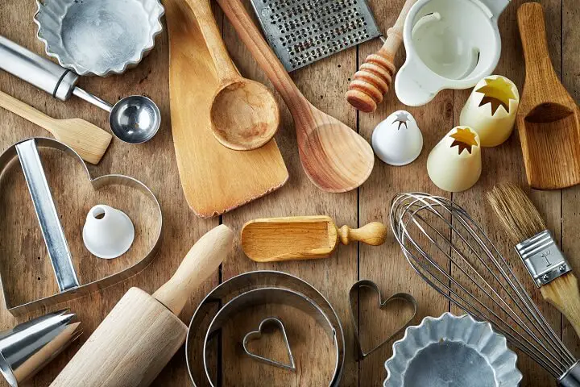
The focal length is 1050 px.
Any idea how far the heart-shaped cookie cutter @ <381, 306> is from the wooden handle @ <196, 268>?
14.4 cm
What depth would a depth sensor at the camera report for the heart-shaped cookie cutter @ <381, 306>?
78.2 cm
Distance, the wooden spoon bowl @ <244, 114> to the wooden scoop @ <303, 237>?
10.5 cm
